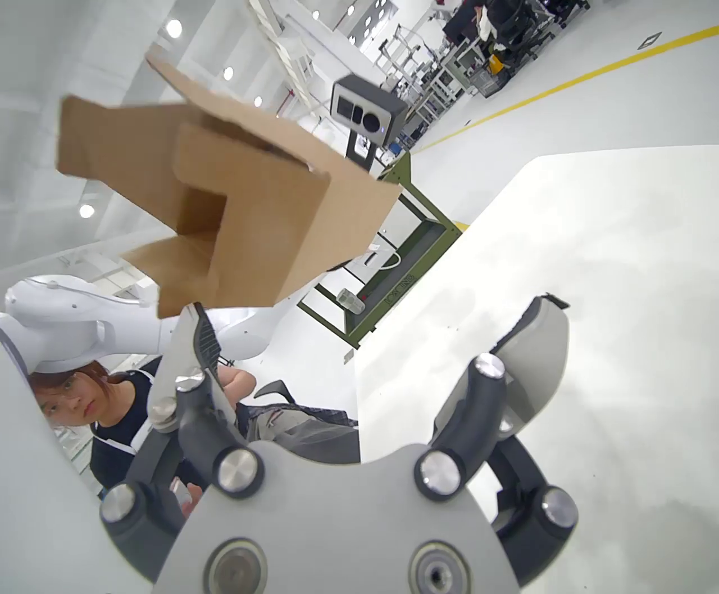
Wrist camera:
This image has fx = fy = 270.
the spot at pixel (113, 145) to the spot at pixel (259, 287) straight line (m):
0.10
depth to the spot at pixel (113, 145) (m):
0.13
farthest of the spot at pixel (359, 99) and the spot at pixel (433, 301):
spot at pixel (433, 301)
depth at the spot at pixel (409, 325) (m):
0.55
